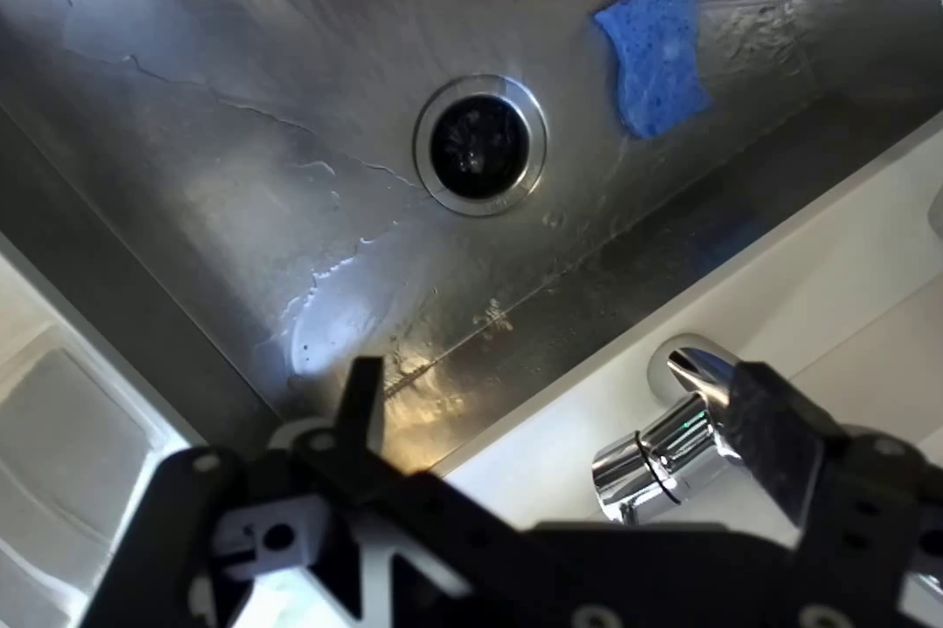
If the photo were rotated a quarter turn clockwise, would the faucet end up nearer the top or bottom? bottom
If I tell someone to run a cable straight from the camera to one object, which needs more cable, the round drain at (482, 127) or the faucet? the round drain
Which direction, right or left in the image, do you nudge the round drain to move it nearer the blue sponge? right
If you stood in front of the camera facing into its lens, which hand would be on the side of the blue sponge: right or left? left
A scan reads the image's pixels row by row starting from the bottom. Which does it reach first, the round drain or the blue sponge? the round drain
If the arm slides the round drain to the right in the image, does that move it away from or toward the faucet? toward
